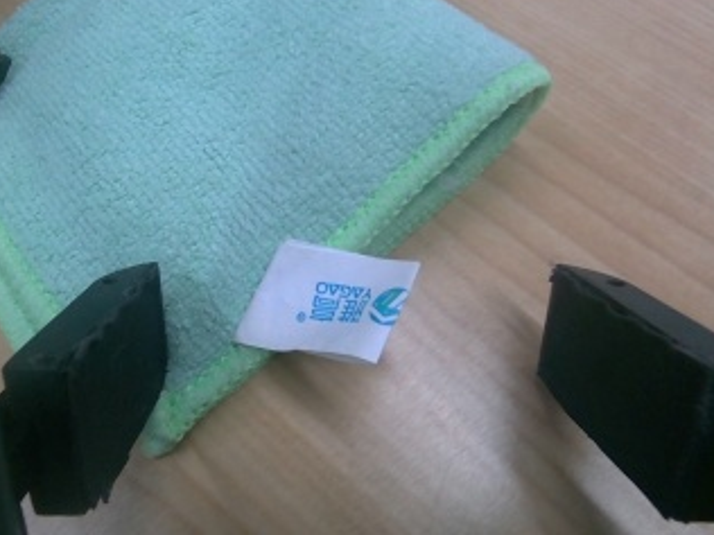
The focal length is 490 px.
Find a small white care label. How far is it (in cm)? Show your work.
Position in the image: (331, 296)
Endpoints: (258, 290), (398, 316)
Apparent size = sqrt((398 - 258)^2 + (316 - 290)^2) = 142 px
True size ≈ 2.6 cm
Depth = focal length * true size / apparent size = 490 * 2.6 / 142 = 9.0 cm
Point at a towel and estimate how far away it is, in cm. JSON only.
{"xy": [211, 125], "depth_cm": 10.4}
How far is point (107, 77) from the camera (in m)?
0.12
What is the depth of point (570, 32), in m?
0.15
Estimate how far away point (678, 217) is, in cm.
11.6
